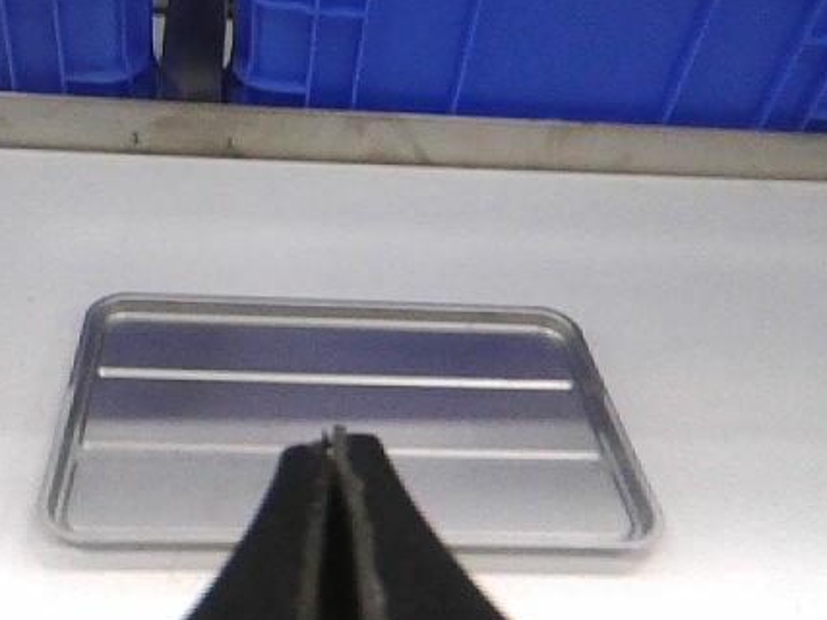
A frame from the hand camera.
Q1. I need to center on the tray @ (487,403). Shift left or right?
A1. Right.

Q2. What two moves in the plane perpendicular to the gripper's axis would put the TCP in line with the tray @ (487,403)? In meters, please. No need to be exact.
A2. Right: 0.07 m and down: 0.14 m.

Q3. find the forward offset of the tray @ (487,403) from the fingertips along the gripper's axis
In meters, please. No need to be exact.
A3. 0.28 m.

